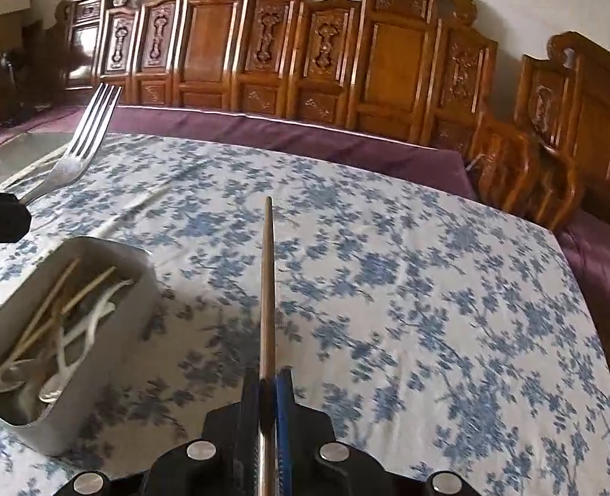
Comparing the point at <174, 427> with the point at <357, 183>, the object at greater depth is the point at <357, 183>.
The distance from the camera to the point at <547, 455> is 24.3cm.
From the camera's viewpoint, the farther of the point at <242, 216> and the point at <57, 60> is the point at <57, 60>.
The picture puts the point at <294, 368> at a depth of 30.1cm.
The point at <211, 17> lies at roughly 117.4cm from the camera.
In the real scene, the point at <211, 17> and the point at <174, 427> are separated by 142.9cm, point to point.
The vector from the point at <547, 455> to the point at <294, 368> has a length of 26.5cm.
